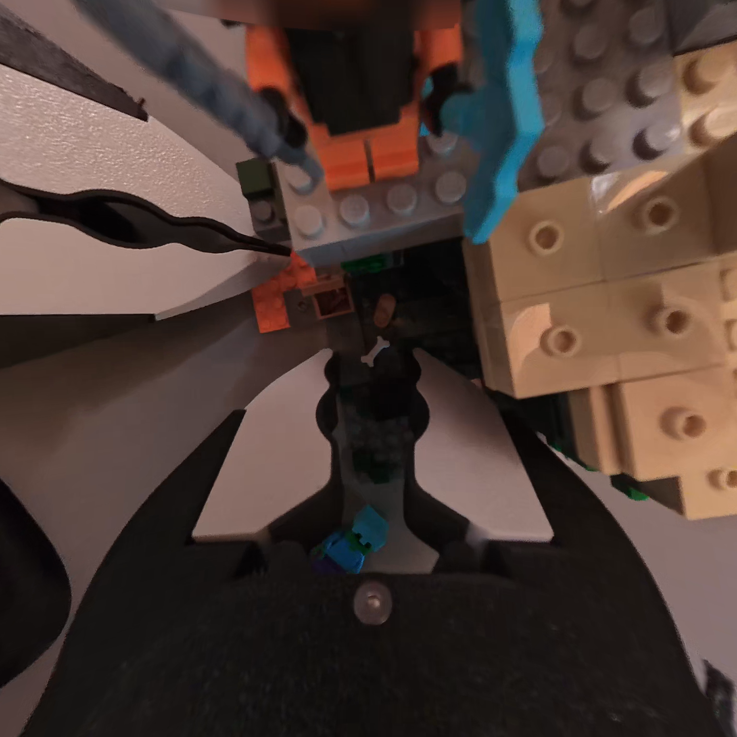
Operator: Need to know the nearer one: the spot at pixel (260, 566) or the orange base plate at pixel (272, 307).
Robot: That's the spot at pixel (260, 566).
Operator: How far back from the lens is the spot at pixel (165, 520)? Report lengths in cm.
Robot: 6.5 cm or so.
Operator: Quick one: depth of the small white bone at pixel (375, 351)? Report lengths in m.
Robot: 0.146 m or so.
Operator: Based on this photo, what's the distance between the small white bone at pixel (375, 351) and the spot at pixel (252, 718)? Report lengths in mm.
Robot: It comes to 120 mm.
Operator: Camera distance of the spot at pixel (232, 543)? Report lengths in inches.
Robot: 2.4 in or so.
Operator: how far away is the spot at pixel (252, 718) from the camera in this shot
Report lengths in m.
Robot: About 0.039 m.
